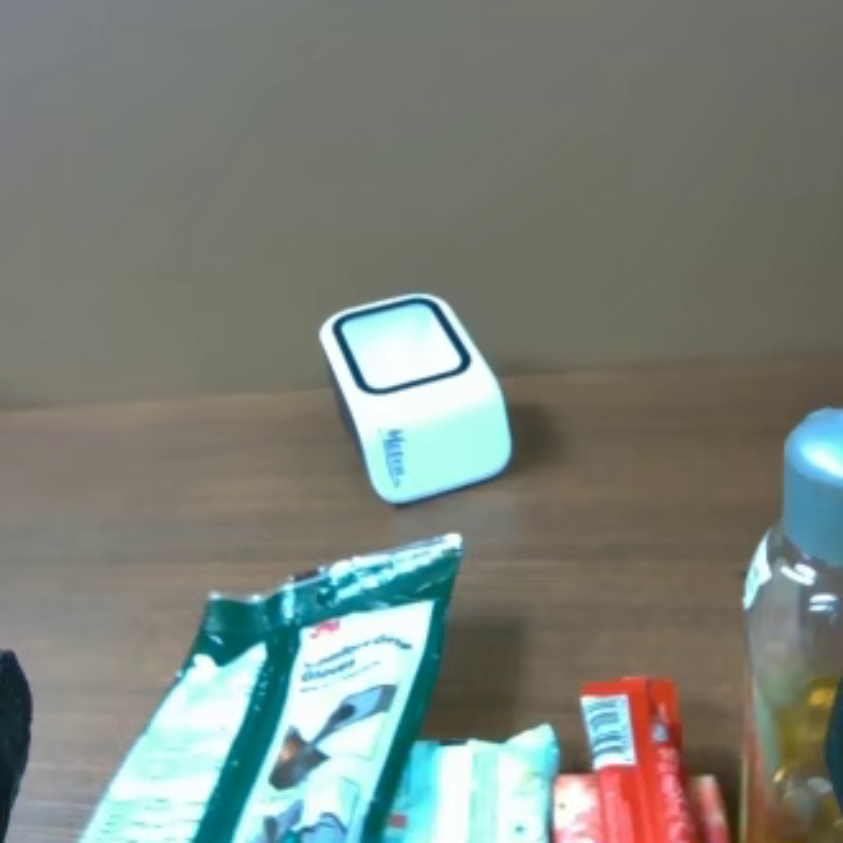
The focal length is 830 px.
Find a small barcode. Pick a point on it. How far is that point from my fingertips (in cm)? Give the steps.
Where the fingertips would meet: pixel (426, 703), depth ≈ 9.5 cm
Small barcode: pixel (604, 708), depth ≈ 28.8 cm
Forward = object depth - fingertip depth = 28.8 - 9.5 = 19.3 cm
Right of the fingertips ≈ 6.1 cm
Down from the fingertips ≈ 7.3 cm
Straight-line distance = √(forward² + right² + down²) = √(19.3² + 6.1² + 7.3²) = 21.5 cm
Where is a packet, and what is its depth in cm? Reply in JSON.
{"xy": [259, 775], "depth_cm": 30.2}
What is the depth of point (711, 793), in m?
0.26
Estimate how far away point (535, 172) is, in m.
0.57
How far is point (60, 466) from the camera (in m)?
0.61
